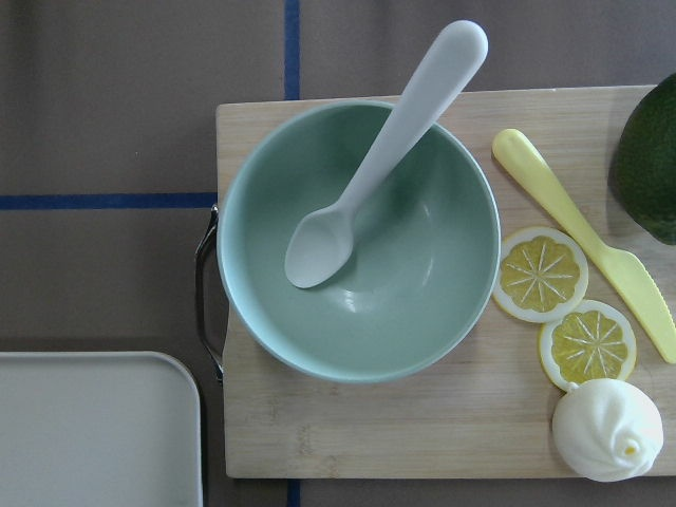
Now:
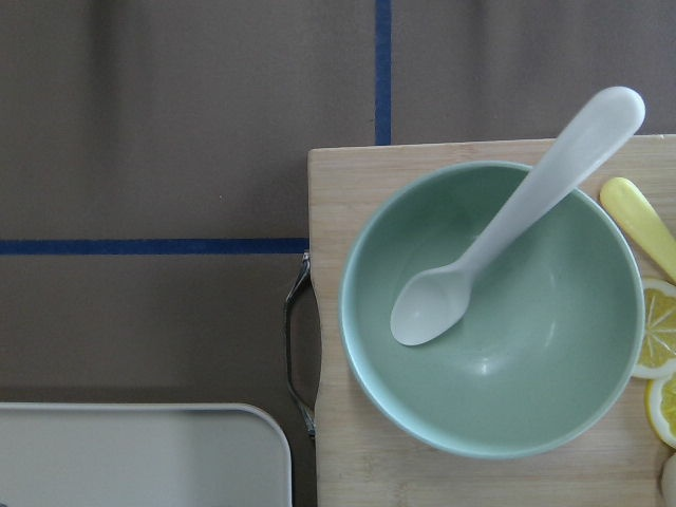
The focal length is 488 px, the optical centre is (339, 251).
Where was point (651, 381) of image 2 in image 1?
[542, 326]
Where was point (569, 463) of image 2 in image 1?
[465, 406]
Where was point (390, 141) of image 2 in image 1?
[298, 98]
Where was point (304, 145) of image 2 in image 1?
[215, 102]
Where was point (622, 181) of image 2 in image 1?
[512, 131]
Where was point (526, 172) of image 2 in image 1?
[391, 109]
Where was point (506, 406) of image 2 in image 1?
[385, 339]
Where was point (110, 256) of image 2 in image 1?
[31, 210]
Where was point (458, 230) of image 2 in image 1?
[350, 177]
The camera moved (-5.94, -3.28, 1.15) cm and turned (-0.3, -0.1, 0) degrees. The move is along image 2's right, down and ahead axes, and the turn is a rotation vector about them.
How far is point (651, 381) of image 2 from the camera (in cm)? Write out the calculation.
In image 1: (542, 326)
Lens distortion: small
With the camera's turn undone = (542, 326) rotated by (0.3, 0.1, 0) degrees = (543, 323)
Disparity in x = 543 − 651 = -108 px
Pixels from centre = 543 − 339 = 204 px
Depth = (focal length × move right − pixels from centre × move ahead) / disparity = (488 × (-5.94) − 204 × 1.15) / (-108) = (-2898.72 − 234.6) / (-108) = -3133.32 / (-108) = 29.0 cm
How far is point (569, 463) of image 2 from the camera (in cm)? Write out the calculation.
In image 1: (465, 406)
Lens distortion: small
With the camera's turn undone = (465, 406) rotated by (0.3, 0.1, 0) degrees = (466, 403)
Disparity in x = 466 − 569 = -103 px
Pixels from centre = 466 − 339 = 127 px
Depth = (focal length × move right − pixels from centre × move ahead) / disparity = (488 × (-5.94) − 127 × 1.15) / (-103) = (-2898.72 − 146.05) / (-103) = -3044.77 / (-103) = 29.6 cm
